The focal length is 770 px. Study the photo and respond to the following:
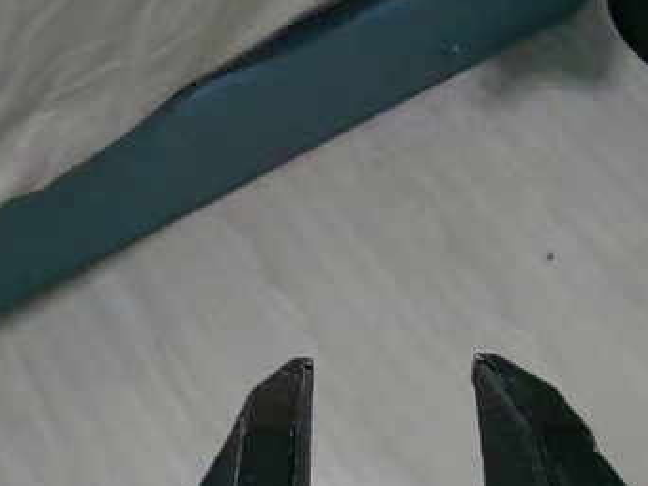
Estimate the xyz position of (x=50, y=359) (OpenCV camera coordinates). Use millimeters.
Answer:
(-297, 127, 832)

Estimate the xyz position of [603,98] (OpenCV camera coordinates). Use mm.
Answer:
(356, -184, 1002)

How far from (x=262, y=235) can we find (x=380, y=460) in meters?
0.291

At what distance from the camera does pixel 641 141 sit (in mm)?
970

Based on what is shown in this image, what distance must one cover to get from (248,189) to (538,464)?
86.0cm

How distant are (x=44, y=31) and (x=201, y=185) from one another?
12.34 inches

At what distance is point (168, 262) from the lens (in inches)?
34.81

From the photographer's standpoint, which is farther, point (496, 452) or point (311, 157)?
point (311, 157)

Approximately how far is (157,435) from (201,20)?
0.414m

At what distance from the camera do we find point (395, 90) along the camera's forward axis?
958 mm

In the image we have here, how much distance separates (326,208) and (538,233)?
24.9 cm

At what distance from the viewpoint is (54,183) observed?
28.97 inches

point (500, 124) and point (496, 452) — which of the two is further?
point (500, 124)

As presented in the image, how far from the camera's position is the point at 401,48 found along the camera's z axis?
2.932ft

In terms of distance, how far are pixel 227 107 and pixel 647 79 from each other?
22.28 inches

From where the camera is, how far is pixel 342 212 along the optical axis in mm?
918

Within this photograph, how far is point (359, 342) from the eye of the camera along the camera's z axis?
33.25 inches

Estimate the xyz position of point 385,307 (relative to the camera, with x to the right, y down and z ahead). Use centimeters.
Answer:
(6.9, 7.3, 86.2)

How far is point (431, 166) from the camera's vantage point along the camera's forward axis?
0.948m

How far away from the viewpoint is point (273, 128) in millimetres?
889
